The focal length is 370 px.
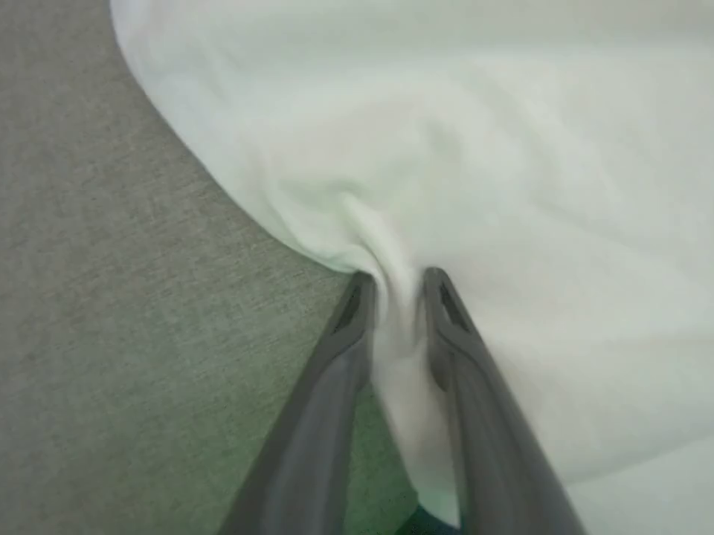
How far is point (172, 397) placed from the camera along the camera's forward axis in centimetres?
10.5

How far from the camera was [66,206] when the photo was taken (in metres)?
0.11

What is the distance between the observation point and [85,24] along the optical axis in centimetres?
11.3

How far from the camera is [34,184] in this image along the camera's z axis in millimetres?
113

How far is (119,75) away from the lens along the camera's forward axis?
11.1cm

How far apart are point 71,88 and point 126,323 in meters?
0.07

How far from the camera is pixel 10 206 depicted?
0.11m

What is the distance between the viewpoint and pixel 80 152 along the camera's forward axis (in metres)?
0.11

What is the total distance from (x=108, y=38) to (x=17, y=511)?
148 mm

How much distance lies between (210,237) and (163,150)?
29 mm

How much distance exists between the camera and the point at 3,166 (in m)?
0.12

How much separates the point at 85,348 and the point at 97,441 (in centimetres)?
2.7

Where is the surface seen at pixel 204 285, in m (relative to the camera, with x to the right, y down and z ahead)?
(-0.043, 0.005, 0.106)

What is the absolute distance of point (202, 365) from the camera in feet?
0.34

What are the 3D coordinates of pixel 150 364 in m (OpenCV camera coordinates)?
(-0.057, 0.027, 0.106)

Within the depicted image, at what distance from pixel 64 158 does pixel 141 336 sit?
0.06 m

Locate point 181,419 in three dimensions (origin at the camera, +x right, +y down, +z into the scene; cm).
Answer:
(-4.8, 4.2, 10.5)

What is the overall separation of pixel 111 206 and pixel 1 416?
0.07 m
